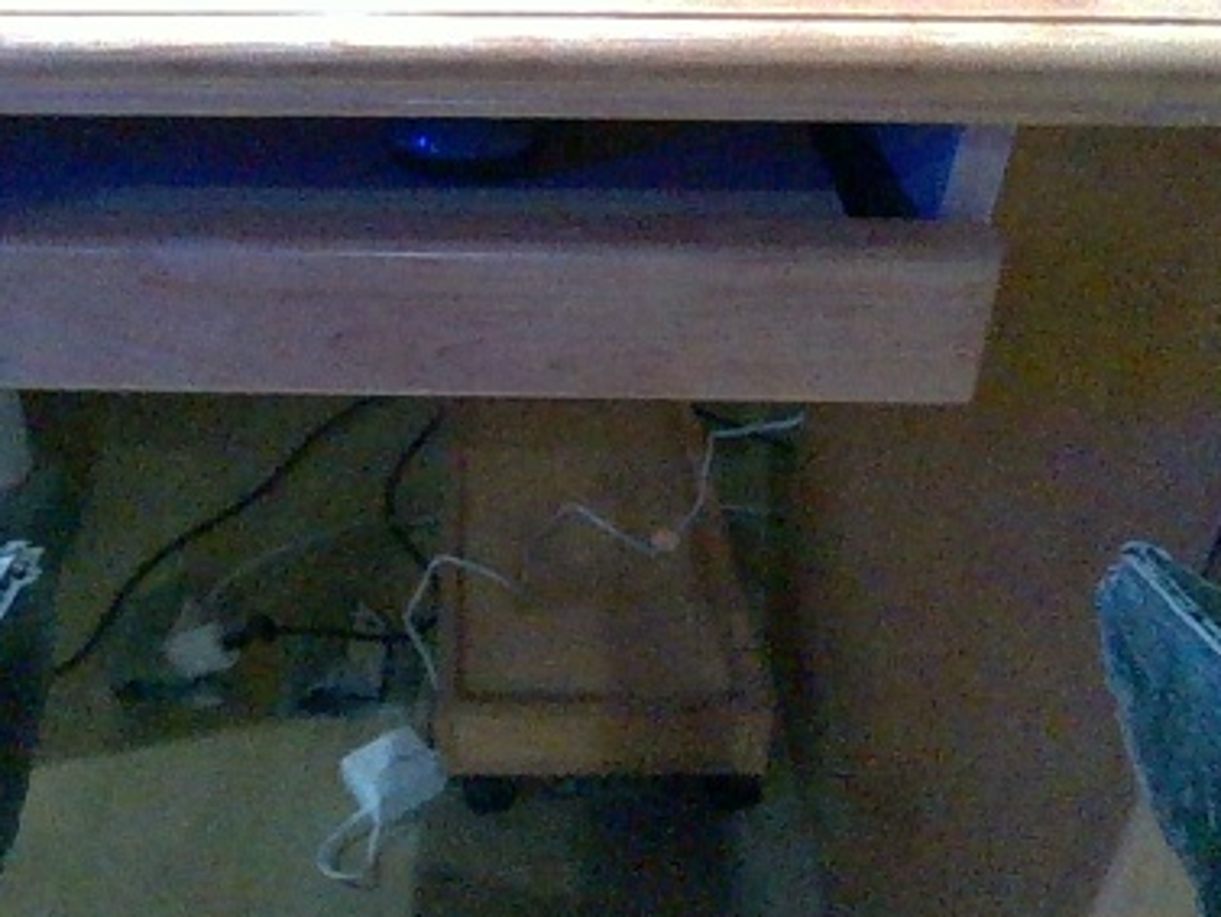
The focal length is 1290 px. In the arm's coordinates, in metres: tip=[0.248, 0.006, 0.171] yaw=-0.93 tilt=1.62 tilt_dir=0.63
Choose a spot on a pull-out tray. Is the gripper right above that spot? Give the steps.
Pull-out tray: pixel (205, 309)
Where the gripper would land: (559, 884)
Error right in the picture ≈ -0.081 m
Error up in the picture ≈ 0.235 m
Picture right, in the arm's axes = (cos(yaw), sin(yaw)) = (cos(-0.93), sin(-0.93)) = (0.598, -0.802)
Picture up, in the arm's axes = (-sin(yaw), cos(yaw)) = (0.802, 0.598)
Move = error right × picture right + error up × picture up = -0.081 × (0.598, -0.802) + 0.235 × (0.802, 0.598) = (0.140, 0.205) m
New position = tip + move = (0.248, 0.006) + (0.140, 0.205) = (0.388, 0.211) m
Length of the move = √(0.140² + 0.205²) = 0.248 m
Lined up (within 0.02 m)? 0.248 ≥ 0.02, so no
